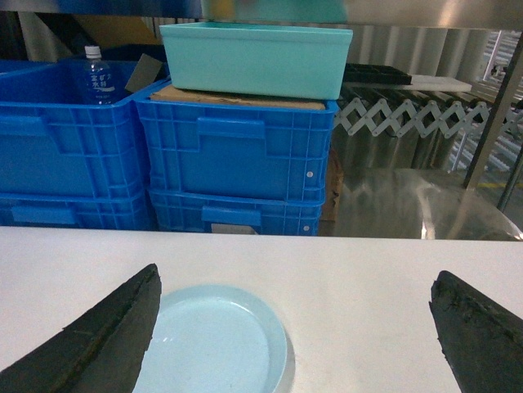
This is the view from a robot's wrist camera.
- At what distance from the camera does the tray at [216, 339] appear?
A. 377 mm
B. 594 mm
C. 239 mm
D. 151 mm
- A
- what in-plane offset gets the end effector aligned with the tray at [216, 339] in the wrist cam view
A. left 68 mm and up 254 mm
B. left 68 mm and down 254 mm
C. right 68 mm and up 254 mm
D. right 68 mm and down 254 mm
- B
